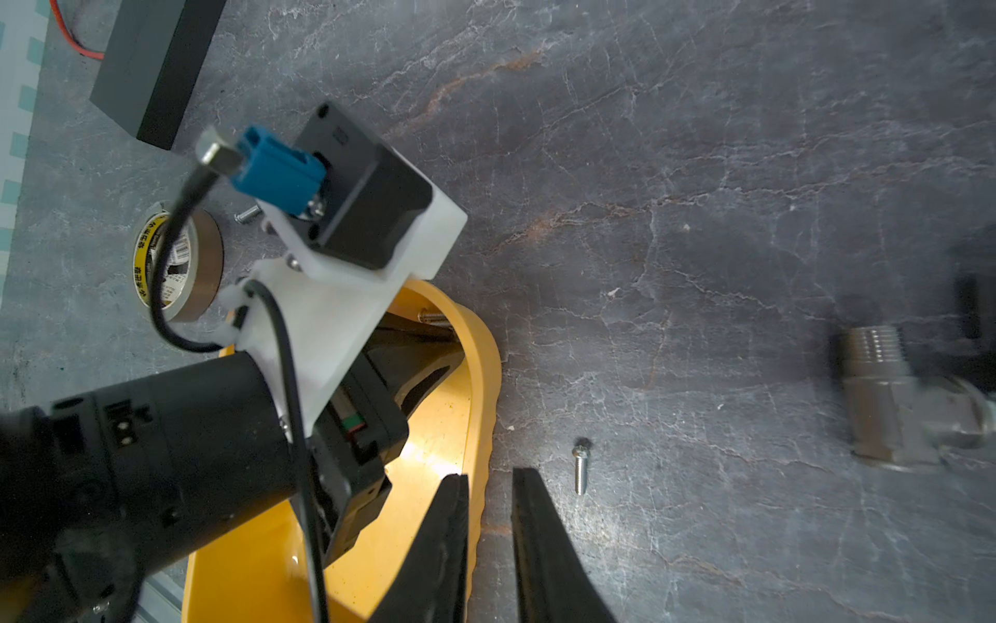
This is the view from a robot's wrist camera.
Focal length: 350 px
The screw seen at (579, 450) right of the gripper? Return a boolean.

True

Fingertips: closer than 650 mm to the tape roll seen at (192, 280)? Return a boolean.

True

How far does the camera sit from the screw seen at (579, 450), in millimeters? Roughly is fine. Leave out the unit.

191

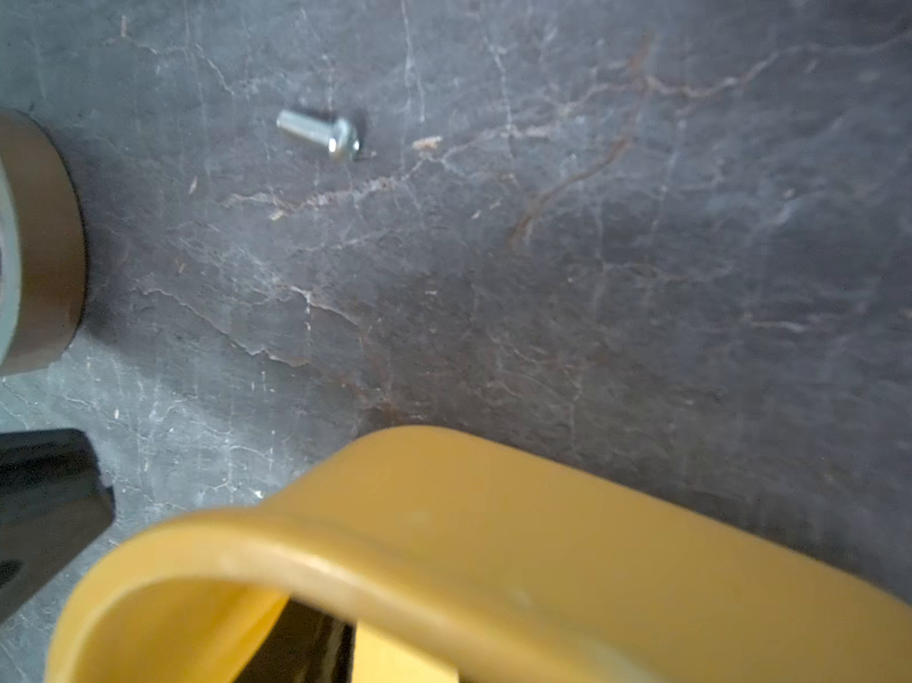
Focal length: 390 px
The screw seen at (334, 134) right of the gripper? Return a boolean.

False

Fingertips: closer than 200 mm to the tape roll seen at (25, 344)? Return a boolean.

True

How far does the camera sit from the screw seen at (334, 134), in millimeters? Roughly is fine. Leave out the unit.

103

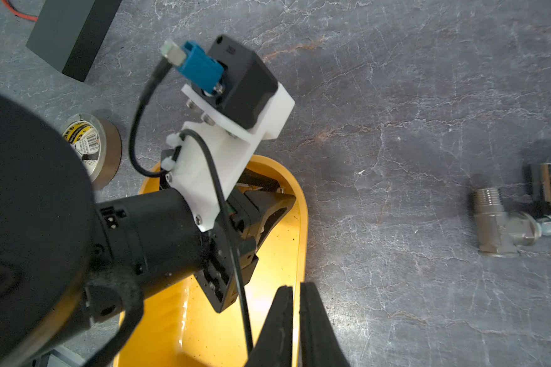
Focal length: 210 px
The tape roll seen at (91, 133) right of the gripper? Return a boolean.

False

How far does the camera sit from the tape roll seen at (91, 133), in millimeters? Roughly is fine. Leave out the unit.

298

